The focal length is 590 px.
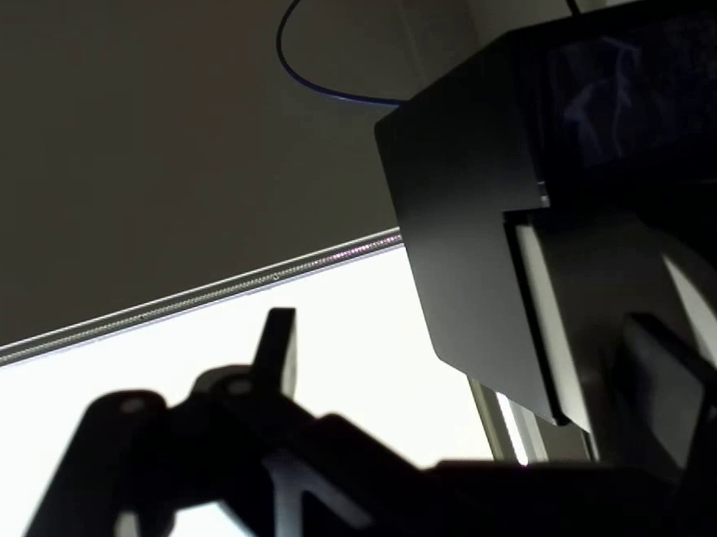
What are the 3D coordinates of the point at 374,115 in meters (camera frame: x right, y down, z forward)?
(0.024, -0.234, 0.901)

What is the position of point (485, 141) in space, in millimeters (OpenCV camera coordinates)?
(65, -65, 306)

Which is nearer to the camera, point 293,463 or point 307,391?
point 293,463

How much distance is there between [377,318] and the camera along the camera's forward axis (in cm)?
94.8

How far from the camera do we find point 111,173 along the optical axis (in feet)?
2.731

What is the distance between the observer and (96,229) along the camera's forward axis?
2.709ft

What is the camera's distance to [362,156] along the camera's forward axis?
2.946 feet

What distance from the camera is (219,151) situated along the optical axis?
2.826 feet

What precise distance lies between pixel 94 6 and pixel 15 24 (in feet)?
0.364

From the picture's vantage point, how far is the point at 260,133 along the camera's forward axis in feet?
2.864

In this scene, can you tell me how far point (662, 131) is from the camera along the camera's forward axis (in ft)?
0.927

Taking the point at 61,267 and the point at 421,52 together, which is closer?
the point at 61,267

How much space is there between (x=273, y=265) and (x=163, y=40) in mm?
365

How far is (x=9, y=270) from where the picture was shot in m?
0.805

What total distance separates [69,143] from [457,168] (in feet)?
2.221

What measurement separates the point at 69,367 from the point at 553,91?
0.804 m

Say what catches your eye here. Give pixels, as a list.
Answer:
- bright window (363, 353)
